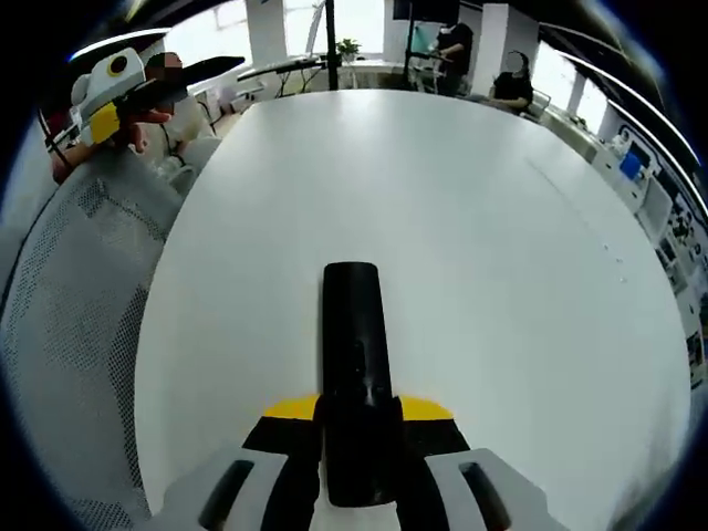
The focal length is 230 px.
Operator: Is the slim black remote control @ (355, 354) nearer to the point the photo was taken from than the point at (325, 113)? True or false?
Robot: true
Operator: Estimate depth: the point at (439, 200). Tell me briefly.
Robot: 22.3 centimetres from the camera.
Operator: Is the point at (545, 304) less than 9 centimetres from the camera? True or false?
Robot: false
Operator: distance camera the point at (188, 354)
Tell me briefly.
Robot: Around 13.5 centimetres.
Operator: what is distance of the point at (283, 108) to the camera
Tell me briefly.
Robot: 42.9 centimetres.
